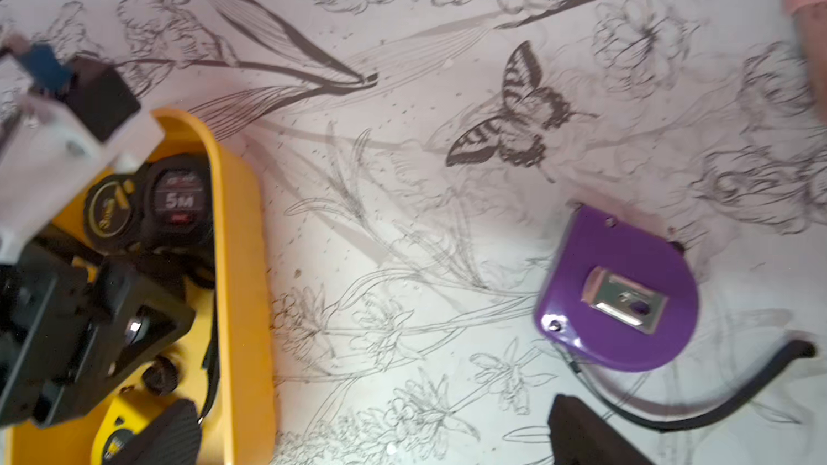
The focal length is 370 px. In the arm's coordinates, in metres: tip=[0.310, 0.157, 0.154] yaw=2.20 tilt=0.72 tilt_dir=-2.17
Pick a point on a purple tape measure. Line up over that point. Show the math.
Purple tape measure: at (621, 301)
Going straight down, the gripper lands at: (441, 346)
Error right in the image ≈ 0.092 m
Error up in the image ≈ 0.028 m
Image right, in the arm's axes = (cos(yaw), sin(yaw)) = (cos(2.20), sin(2.20)) = (-0.589, 0.808)
Image up, in the arm's axes = (-sin(yaw), cos(yaw)) = (-0.808, -0.589)
Move = error right * image right + error up * image up = 0.092 * (-0.589, 0.808) + 0.028 * (-0.808, -0.589) = (-0.077, 0.058) m
New position = tip + move = (0.310, 0.157) + (-0.077, 0.058) = (0.233, 0.215) m
Length of the move = sqrt((-0.077)^2 + 0.058^2) = 0.096 m
Lined up to begin with (within 0.02 m)? 0.096 >= 0.02, so no
